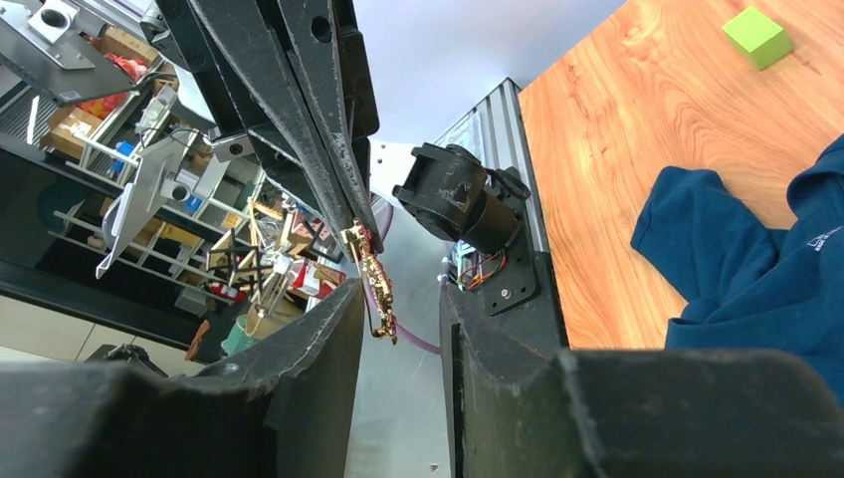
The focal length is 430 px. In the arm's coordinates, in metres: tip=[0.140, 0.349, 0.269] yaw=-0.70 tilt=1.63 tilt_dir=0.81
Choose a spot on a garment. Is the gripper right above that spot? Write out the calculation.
Garment: at (783, 266)
Spot straight below the gripper: (400, 288)
Gap right in the image ≈ 0.094 m
Gap up in the image ≈ 0.050 m
Image right, in the arm's axes = (cos(yaw), sin(yaw)) = (cos(-0.70), sin(-0.70)) = (0.765, -0.644)
Image up, in the arm's axes = (-sin(yaw), cos(yaw)) = (0.644, 0.765)
Move = gap right × image right + gap up × image up = 0.094 × (0.765, -0.644) + 0.050 × (0.644, 0.765) = (0.104, -0.022) m
Goal = tip + move = (0.140, 0.349) + (0.104, -0.022) = (0.244, 0.327) m
Length of the move = √(0.104² + (-0.022)²) = 0.106 m
Lined up (within 0.02 m)? 0.106 ≥ 0.02, so no
